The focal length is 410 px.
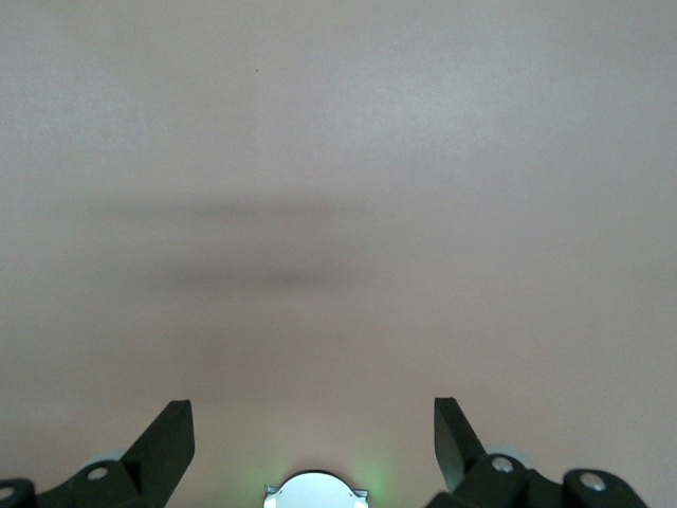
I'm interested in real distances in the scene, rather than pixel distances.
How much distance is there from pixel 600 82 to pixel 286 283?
1.729ft

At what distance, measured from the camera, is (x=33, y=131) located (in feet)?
1.96

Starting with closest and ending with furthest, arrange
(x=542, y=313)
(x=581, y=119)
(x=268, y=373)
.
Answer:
(x=581, y=119) → (x=542, y=313) → (x=268, y=373)

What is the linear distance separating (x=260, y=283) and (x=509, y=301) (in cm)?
38.9

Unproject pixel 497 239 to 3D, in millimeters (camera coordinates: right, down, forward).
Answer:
(234, -24, 612)

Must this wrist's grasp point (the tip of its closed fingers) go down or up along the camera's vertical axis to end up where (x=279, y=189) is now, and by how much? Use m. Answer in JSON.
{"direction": "up", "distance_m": 0.157}

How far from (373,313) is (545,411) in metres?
0.34

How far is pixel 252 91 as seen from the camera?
571 mm

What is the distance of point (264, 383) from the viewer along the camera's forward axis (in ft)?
2.26

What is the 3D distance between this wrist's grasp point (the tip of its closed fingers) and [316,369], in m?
0.53

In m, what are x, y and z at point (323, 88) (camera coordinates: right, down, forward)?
(-0.025, -0.232, 0.566)

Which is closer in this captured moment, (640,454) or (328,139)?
(328,139)

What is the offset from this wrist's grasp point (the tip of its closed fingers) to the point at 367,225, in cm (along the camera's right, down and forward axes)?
(5.0, -10.4, 45.0)

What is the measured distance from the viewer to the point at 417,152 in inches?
22.98

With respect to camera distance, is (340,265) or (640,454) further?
(640,454)

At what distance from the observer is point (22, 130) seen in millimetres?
597

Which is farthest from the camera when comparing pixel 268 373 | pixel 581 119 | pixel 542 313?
pixel 268 373

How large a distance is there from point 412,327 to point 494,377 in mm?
164

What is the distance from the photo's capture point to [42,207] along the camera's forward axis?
2.054ft

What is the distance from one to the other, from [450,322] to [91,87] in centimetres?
63.5

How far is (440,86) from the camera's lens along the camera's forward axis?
1.836 ft

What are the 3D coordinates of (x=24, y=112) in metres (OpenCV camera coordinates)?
(-0.460, -0.208, 0.590)

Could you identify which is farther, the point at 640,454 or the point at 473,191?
the point at 640,454

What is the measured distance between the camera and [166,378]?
693 mm

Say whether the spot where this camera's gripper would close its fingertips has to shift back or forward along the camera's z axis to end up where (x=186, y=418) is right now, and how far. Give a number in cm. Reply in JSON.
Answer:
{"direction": "back", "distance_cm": 1.8}

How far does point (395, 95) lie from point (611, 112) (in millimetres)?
300

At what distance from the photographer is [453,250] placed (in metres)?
0.62
